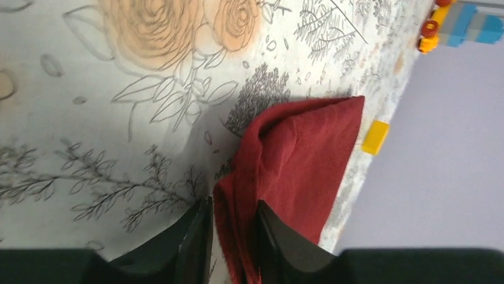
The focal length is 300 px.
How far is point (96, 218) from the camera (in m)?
0.101
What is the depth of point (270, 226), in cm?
10.4
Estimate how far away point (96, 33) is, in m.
0.077
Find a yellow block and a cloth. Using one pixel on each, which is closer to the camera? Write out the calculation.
Yellow block: pixel (378, 129), depth ≈ 49.6 cm
Cloth: pixel (297, 143), depth ≈ 19.0 cm
Depths: 19.0 < 49.6
Closer to the camera: cloth
